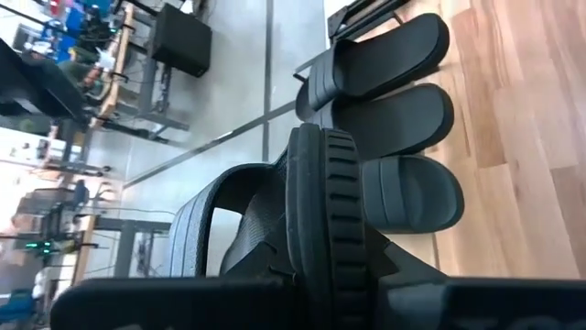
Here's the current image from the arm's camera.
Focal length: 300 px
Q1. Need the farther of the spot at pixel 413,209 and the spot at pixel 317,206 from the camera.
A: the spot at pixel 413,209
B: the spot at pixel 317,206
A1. A

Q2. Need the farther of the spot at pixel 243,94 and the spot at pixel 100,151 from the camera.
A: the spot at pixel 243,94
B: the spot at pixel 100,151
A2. B

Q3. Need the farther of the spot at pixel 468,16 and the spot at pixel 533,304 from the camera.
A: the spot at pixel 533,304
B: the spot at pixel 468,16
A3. B

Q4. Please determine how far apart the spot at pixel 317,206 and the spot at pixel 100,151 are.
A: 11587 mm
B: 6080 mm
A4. B

